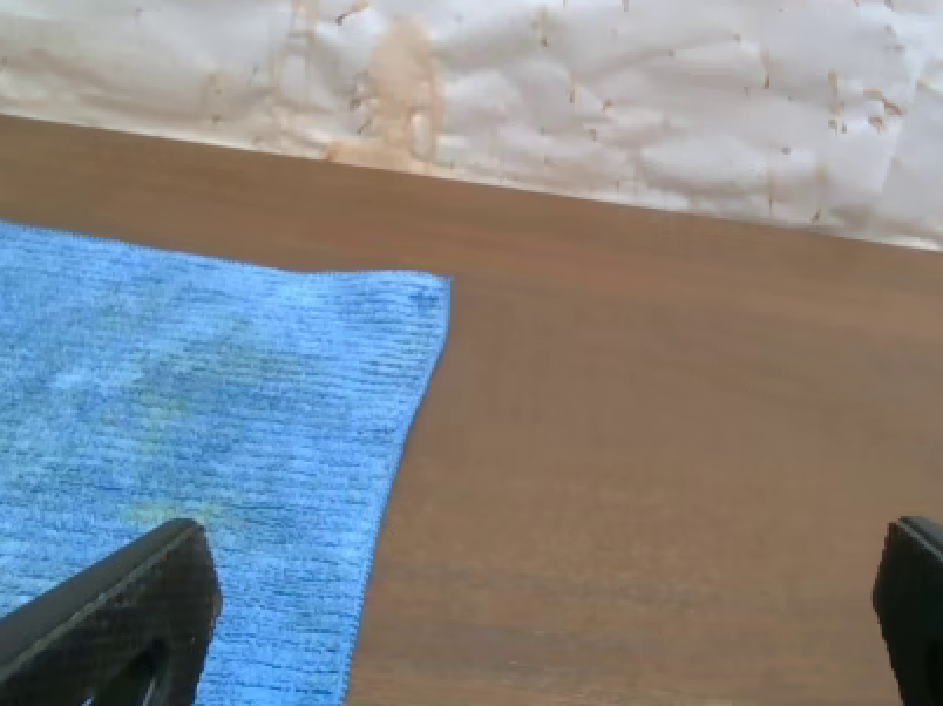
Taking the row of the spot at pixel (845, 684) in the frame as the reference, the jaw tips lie above it.
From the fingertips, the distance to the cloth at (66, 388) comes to 0.318 m.
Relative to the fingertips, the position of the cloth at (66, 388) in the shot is higher.
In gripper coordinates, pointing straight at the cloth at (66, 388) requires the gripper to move down.
